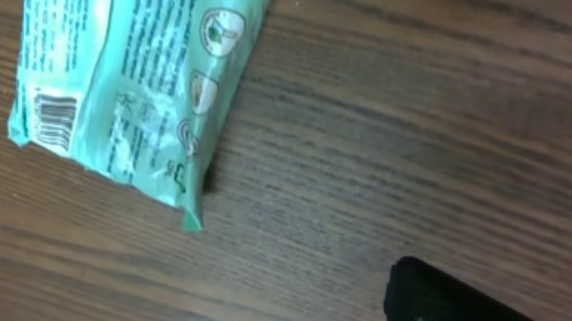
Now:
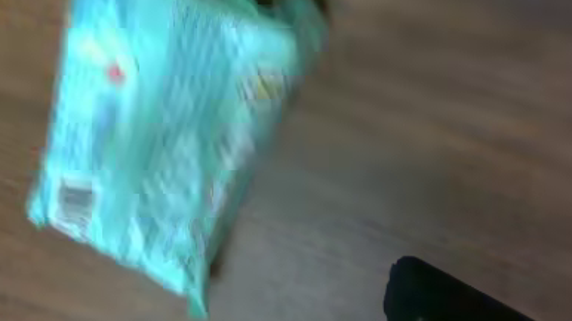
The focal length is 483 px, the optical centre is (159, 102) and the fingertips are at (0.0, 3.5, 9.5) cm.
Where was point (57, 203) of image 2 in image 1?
[34, 116]
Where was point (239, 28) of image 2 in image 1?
out of view
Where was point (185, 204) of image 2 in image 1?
[171, 104]
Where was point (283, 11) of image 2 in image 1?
out of view
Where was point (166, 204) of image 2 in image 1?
[150, 106]
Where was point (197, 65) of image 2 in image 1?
out of view
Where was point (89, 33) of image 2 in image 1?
out of view
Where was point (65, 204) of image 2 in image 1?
[44, 117]
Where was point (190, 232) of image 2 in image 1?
[178, 136]
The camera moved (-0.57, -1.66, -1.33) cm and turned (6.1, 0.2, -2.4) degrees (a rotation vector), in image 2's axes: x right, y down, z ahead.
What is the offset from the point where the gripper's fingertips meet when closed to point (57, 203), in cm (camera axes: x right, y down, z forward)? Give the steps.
In image 1: (34, 116)
Lens distortion: small
Without the rotation = (34, 116) rotated by (-6.1, -0.2, 2.4) degrees = (30, 162)
Shift in y = 162 − 203 = -41 px
Pixels from centre = 162 − 102 = 60 px
Depth = (focal length × move down − pixels from centre × move ahead) ÷ shift = (483 × (-1.66) − 60 × (-1.33)) ÷ (-41) = (-801.78 − (-79.8)) ÷ (-41) = -721.98 ÷ (-41) = 17.6 cm
Right of the camera = (x − centre x) × depth ÷ focal length = (57 − 159) × 17.6 ÷ 483 = -3.7 cm
Down from the camera = (y − centre y) × depth ÷ focal length = (203 − 102) × 17.6 ÷ 483 = 3.7 cm
Offset = (right, down, depth) − fingertips = (-3.7, 3.7, 17.6) − (0.0, 3.5, 9.5) = (-3.7, 0.2, 8.1) cm
Is that point where the fingertips would close? no
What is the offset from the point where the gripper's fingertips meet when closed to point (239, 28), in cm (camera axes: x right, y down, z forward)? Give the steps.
In image 1: out of view, so can't triangulate
Depth by eye ≈ 11.8 cm
Right of the camera = (x − centre x) × depth ÷ focal length = (239 − 159) × 11.8 ÷ 483 = 2.0 cm
Down from the camera = (y − centre y) × depth ÷ focal length = (28 − 102) × 11.8 ÷ 483 = -1.8 cm
Offset = (right, down, depth) − fingertips = (2.0, -1.8, 11.8) − (0.0, 3.5, 9.5) = (2.0, -5.3, 2.3) cm
Is that point where the fingertips would close? no
